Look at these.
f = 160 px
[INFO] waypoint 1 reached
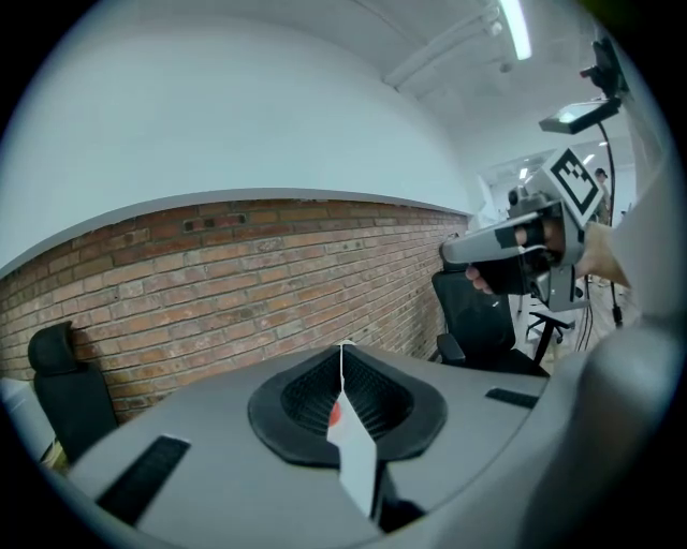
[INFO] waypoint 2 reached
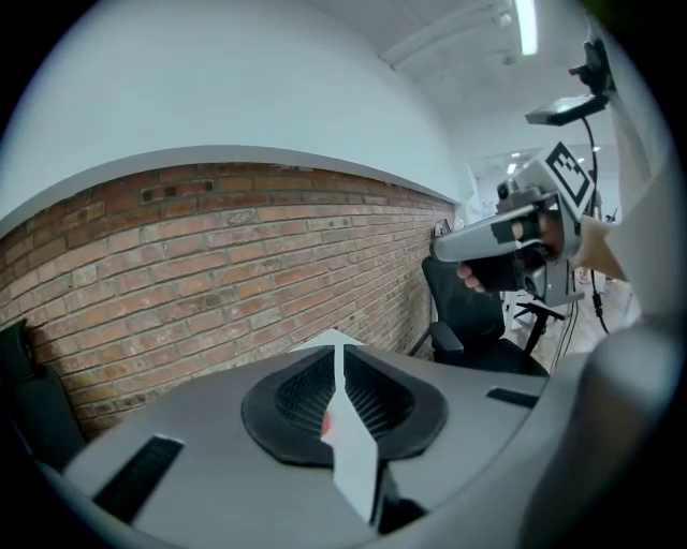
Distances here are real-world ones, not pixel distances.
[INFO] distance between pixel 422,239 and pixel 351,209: 858 millimeters
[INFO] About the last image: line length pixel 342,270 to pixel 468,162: 3004 millimeters
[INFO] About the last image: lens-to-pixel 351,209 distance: 748 millimeters
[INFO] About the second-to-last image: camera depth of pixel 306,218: 671 millimeters
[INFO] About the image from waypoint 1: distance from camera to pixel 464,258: 136 millimeters
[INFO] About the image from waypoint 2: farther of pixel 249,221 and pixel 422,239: Pixel 422,239
